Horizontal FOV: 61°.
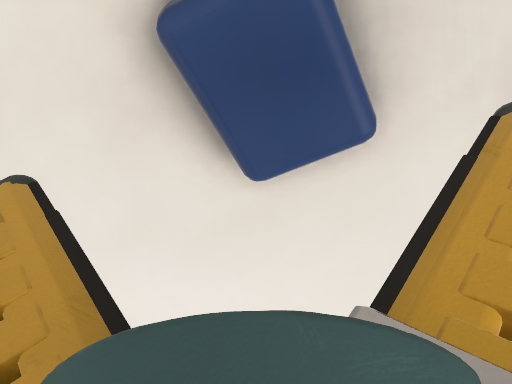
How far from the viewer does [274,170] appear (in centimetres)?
18.1

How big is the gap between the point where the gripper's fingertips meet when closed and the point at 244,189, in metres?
0.10

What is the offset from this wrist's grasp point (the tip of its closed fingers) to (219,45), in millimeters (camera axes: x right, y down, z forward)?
(-13, -48, 29)

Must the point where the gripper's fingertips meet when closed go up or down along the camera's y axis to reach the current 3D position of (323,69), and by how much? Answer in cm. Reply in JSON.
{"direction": "up", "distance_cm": 4.2}

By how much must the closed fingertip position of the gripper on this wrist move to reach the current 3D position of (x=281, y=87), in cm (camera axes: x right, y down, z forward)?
(0.8, -3.6, 3.9)

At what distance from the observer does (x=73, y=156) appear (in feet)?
0.67

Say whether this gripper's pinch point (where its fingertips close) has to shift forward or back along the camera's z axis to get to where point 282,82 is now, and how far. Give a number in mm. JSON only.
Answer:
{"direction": "forward", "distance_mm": 37}

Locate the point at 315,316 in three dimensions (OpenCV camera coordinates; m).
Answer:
(0.006, 0.013, 0.046)

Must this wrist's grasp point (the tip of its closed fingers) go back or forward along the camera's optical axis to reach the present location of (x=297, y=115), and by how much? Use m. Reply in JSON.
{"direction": "forward", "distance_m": 0.046}

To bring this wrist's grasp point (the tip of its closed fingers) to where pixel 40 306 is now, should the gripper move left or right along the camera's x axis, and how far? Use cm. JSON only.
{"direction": "left", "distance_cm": 3.8}

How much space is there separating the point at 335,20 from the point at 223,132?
0.06 meters

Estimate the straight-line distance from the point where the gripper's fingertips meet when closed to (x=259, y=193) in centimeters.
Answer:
9.9

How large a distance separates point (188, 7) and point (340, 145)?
0.08 metres

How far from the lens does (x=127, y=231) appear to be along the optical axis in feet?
0.77

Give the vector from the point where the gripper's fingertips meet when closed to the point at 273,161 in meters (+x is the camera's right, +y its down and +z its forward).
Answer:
(0.006, -0.011, 0.059)

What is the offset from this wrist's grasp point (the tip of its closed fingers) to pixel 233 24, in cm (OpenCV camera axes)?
(-0.8, -5.4, 2.5)

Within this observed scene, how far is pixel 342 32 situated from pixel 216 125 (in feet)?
0.19

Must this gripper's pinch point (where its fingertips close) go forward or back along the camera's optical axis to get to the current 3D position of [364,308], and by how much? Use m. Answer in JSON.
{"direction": "back", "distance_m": 0.057}

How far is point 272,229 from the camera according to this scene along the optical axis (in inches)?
9.16

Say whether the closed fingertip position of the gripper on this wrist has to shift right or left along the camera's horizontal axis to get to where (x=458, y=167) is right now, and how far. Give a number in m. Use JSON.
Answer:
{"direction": "right", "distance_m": 0.040}
